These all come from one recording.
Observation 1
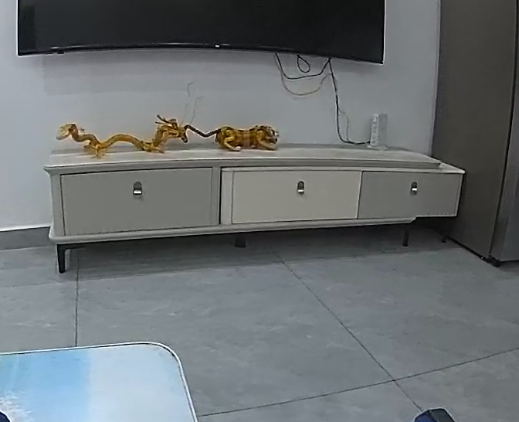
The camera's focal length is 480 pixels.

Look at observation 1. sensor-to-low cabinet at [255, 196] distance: 1.9 m
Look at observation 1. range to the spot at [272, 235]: 2.2 m
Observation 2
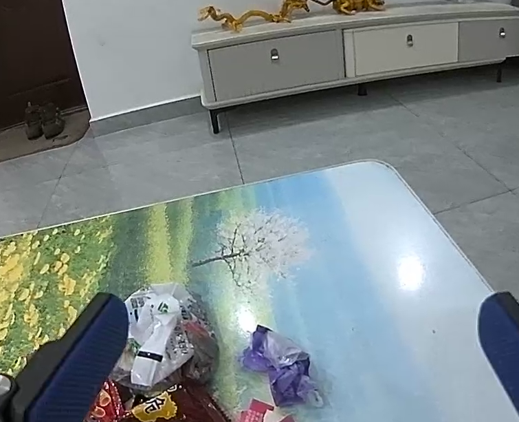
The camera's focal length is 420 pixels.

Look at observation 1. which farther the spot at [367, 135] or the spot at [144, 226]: the spot at [367, 135]
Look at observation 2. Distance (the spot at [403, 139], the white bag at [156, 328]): 1.5 m
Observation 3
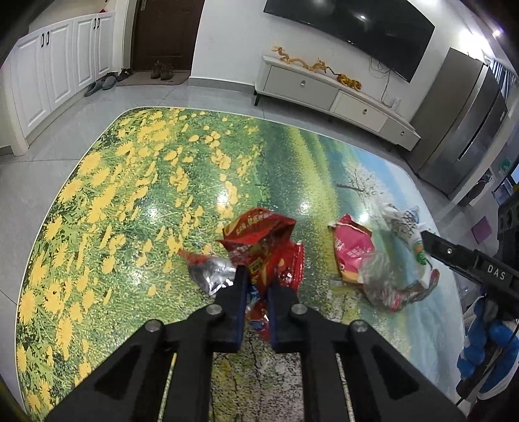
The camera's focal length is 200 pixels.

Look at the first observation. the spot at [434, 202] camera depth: 2.2 m
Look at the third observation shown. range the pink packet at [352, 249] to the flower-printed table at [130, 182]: 0.2 m
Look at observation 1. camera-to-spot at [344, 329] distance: 1.4 m
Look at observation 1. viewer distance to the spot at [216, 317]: 1.4 m
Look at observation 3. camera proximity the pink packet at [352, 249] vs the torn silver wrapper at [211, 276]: the torn silver wrapper
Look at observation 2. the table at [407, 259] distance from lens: 0.4 m
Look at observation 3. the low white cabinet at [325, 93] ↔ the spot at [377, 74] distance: 0.7 m
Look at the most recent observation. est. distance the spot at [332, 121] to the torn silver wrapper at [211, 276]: 2.0 m
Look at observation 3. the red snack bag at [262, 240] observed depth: 0.1 m
